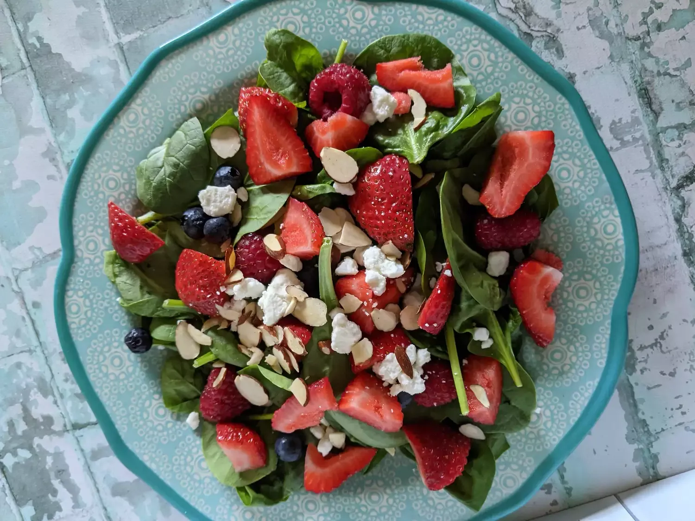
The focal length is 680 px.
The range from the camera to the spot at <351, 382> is twelve inches.
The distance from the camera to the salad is twelve inches.
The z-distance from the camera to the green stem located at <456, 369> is twelve inches.
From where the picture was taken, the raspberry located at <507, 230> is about eleven inches away.
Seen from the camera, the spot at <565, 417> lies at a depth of twelve inches.
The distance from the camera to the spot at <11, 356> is fifteen inches.
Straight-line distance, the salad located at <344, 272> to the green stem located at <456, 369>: three inches.
